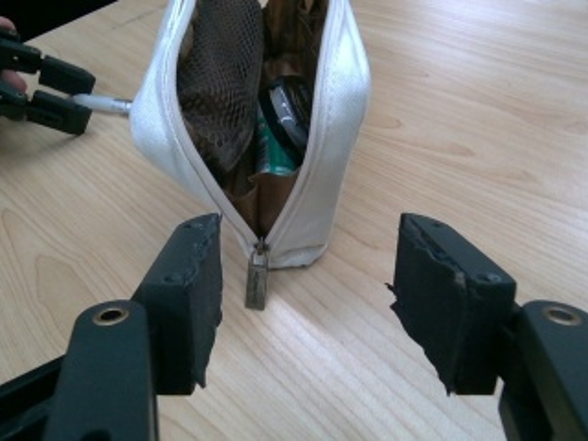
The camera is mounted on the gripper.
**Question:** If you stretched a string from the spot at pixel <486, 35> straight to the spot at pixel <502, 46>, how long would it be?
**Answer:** 2.1 cm.

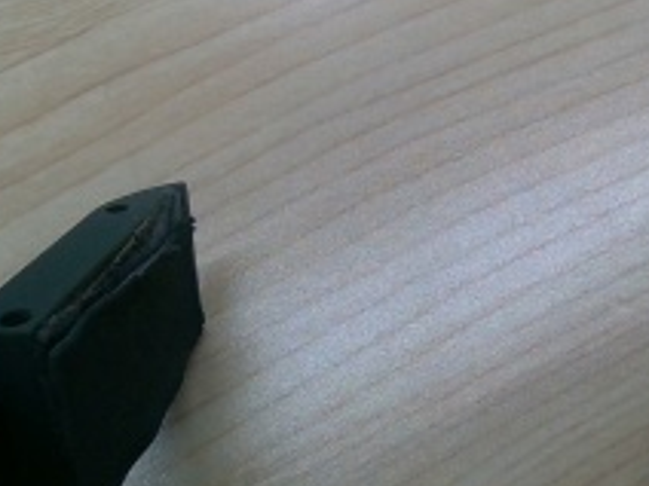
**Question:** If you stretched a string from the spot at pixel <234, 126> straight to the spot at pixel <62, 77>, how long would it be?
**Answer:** 3.4 cm.

